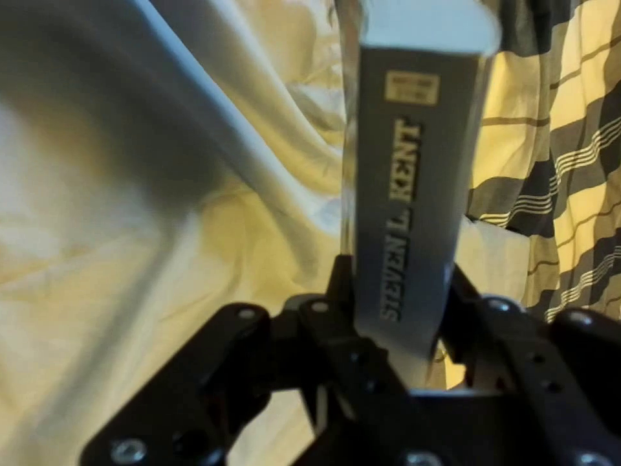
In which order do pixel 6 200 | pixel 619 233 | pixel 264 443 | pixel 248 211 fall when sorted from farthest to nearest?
1. pixel 619 233
2. pixel 264 443
3. pixel 248 211
4. pixel 6 200

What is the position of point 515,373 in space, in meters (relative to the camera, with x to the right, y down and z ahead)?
(0.041, 0.028, 0.095)

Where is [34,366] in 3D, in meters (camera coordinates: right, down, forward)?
(-0.176, 0.085, 0.299)

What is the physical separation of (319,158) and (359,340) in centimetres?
29.4

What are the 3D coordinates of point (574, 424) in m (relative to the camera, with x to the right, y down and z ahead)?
(0.042, 0.031, 0.077)

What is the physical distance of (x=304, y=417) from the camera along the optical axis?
501 millimetres

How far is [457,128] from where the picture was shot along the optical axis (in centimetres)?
9.9

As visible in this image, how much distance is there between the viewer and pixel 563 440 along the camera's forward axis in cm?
7.3

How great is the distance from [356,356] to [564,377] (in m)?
0.039

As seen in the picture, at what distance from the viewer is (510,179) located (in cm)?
61.0

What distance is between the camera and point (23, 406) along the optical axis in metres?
0.302

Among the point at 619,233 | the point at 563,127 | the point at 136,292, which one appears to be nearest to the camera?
the point at 136,292

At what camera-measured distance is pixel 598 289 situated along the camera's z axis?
41.37 inches

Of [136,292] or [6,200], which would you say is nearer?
[6,200]

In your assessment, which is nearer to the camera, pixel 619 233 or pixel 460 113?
pixel 460 113

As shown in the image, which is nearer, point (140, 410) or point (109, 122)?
point (140, 410)

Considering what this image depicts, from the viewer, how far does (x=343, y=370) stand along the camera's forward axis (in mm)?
92

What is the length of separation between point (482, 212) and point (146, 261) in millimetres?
463

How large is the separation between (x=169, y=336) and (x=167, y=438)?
0.299m

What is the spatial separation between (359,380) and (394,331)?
0.054 meters

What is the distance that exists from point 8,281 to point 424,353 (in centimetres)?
24.9

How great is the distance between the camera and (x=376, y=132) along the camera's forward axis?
103 mm

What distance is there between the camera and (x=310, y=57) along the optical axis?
35.4 centimetres
